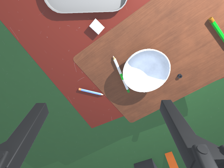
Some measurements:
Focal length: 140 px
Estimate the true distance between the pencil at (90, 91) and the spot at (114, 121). 1089 mm
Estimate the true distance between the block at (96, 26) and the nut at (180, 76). 305 mm
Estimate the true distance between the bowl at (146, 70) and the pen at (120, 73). 81 mm
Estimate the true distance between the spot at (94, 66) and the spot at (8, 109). 1341 mm
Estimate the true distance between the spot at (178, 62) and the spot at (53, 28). 370 mm
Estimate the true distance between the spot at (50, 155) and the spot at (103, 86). 1704 mm
